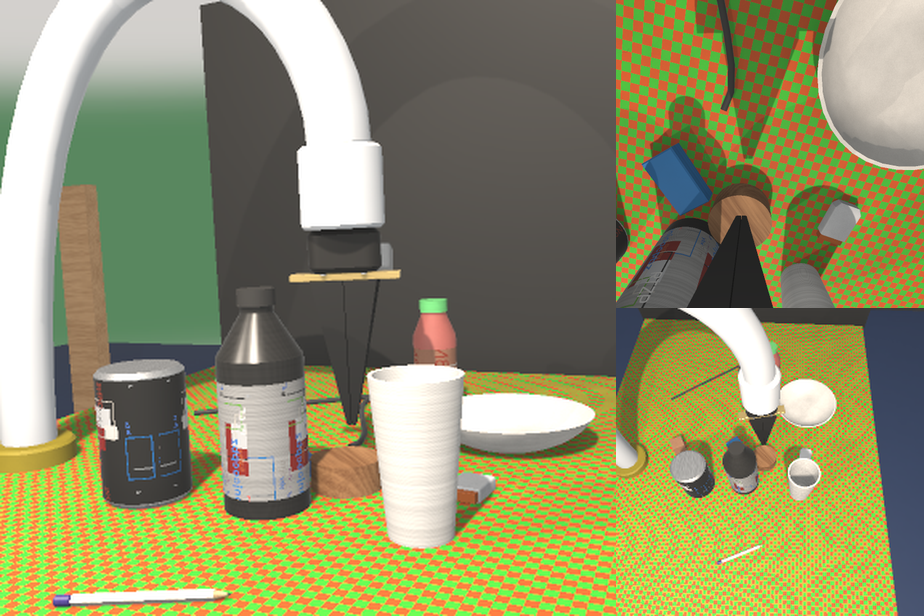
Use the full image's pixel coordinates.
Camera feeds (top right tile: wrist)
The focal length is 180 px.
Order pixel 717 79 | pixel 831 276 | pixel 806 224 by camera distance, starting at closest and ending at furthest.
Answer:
pixel 717 79 → pixel 806 224 → pixel 831 276

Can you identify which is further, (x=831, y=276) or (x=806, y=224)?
(x=831, y=276)

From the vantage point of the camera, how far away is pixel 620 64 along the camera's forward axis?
0.470 ft

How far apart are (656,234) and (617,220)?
0.042 m

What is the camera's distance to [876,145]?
167 millimetres

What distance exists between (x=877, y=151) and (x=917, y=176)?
69 mm

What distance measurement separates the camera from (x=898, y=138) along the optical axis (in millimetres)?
174

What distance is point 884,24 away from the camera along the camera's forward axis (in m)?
0.153

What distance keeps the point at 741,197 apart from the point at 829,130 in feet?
0.335

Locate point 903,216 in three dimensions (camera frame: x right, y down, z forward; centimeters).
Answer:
(14.0, 6.6, 21.1)

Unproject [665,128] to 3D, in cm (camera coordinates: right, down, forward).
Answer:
(-9.9, -2.5, 16.1)

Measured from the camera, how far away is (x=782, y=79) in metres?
0.160

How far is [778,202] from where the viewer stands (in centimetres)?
19.4

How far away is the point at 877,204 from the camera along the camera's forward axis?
0.669 feet

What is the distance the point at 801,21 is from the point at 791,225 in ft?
0.633

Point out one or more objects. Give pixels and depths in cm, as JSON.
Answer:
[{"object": "cylinder", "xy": [740, 205], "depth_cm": 16.2}, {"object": "plug", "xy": [838, 222], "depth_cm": 19.3}, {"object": "bowl", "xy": [891, 81], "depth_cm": 16.6}, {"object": "block", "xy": [678, 179], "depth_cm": 15.7}]

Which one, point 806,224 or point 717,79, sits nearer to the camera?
point 717,79

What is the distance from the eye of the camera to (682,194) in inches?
6.34
